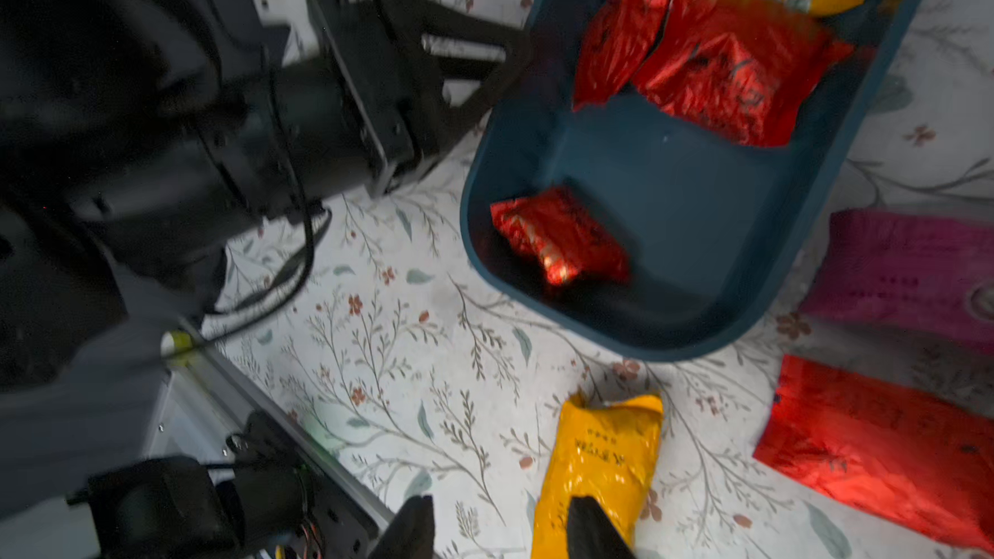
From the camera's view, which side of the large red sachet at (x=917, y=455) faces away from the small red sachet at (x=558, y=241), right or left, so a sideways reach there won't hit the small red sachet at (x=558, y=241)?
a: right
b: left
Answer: a
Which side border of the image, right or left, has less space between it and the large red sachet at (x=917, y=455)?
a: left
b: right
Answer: b
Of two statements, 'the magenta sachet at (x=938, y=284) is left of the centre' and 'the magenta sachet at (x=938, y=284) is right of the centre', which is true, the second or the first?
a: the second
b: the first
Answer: a
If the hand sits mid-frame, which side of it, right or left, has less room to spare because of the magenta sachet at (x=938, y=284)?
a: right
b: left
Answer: a
